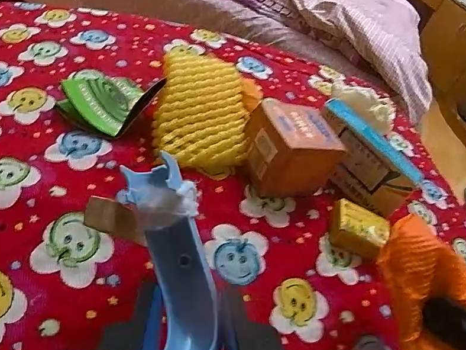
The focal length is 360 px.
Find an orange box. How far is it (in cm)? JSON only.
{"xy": [293, 147], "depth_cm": 19.9}
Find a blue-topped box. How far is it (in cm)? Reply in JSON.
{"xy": [375, 176], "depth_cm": 23.6}
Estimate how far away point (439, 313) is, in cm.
13.7
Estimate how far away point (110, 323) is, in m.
0.155
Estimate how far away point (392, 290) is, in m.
0.154
